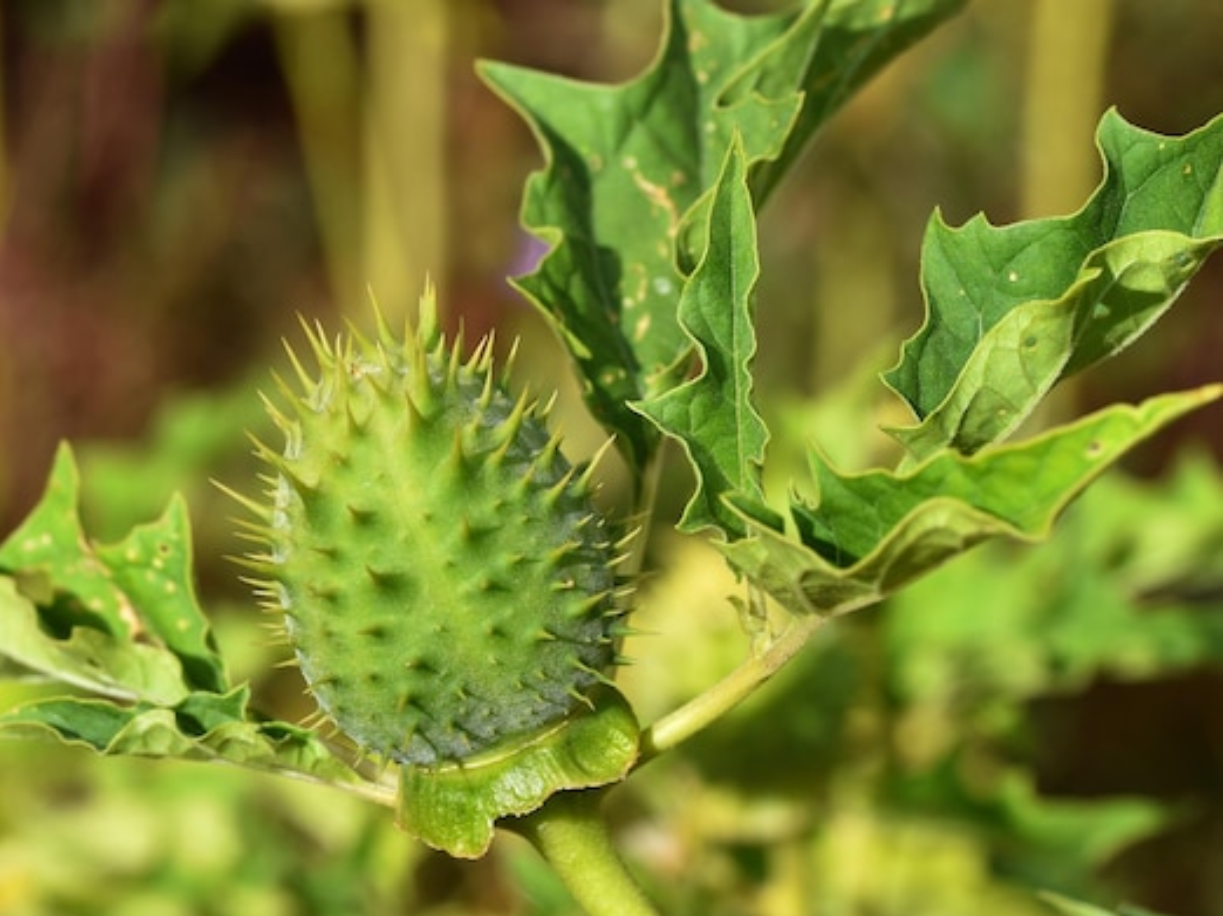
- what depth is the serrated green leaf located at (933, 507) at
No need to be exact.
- 25 centimeters
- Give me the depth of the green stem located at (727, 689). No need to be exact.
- 27 centimeters
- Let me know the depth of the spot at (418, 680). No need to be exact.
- 28 centimeters
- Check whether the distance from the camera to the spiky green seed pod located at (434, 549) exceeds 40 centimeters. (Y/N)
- N
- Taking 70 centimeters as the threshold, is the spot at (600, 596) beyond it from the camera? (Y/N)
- N
